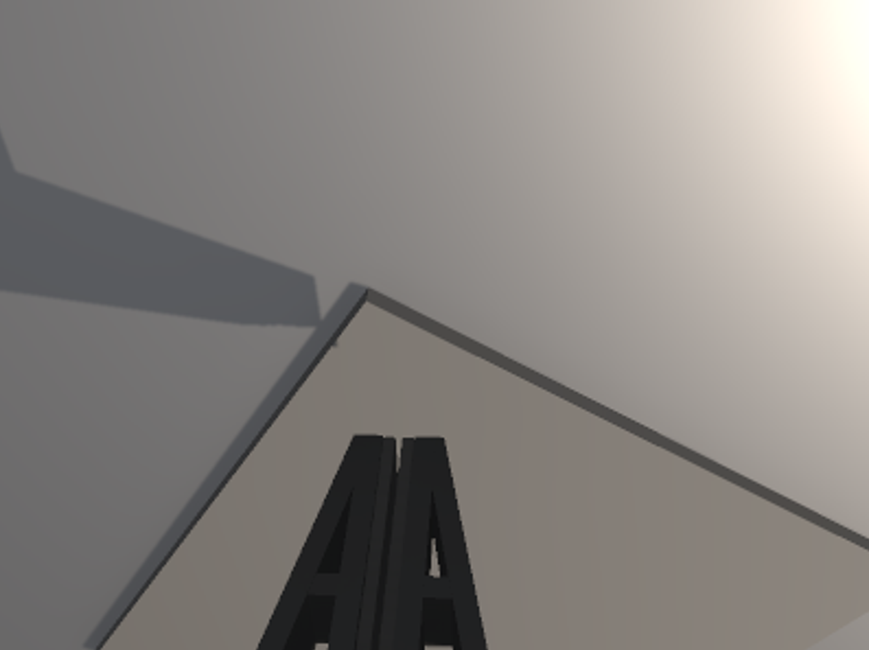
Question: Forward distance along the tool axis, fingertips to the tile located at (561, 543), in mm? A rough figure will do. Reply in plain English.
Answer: In the gripper's forward direction, the gap from the tips to the tile located at (561, 543) measures 18 millimeters.

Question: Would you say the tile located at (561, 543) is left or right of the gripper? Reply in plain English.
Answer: Relative to the gripper, the tile located at (561, 543) is on the right.

